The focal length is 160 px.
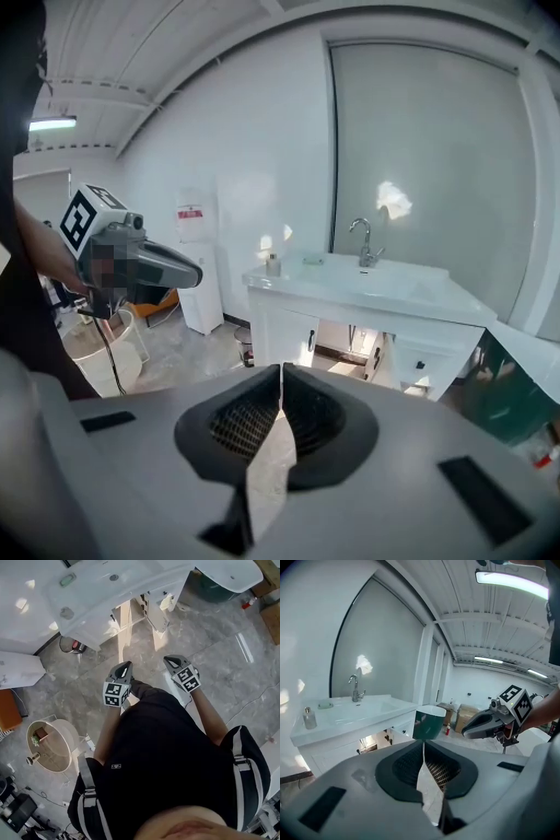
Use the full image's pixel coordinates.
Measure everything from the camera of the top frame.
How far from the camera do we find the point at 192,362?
1108mm

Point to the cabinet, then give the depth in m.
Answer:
[422, 365], 0.437 m

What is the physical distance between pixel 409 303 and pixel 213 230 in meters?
1.42

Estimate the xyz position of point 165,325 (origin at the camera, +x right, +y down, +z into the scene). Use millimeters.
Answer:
(-1205, 475, 1517)

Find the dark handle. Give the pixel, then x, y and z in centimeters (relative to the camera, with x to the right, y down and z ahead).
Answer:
(311, 334), at (12.9, 21.8, 63.8)

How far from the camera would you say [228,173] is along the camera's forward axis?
1095mm

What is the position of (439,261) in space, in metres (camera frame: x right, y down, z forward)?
(0.939, -0.115, 0.739)

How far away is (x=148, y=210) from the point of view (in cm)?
181.2

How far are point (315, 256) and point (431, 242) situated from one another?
0.70 meters

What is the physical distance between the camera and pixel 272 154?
0.91 m

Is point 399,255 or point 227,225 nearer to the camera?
point 399,255

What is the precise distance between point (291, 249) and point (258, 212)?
353 mm

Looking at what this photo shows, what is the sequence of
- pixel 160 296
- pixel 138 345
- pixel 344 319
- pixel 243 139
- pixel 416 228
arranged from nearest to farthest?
1. pixel 160 296
2. pixel 344 319
3. pixel 416 228
4. pixel 243 139
5. pixel 138 345

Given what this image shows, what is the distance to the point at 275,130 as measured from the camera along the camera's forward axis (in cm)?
83.7

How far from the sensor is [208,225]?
134.3cm

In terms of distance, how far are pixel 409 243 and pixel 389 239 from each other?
12.1 cm

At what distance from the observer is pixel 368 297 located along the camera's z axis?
0.47 meters

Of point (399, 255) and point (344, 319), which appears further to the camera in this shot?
point (399, 255)

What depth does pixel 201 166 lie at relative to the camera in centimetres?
119.6
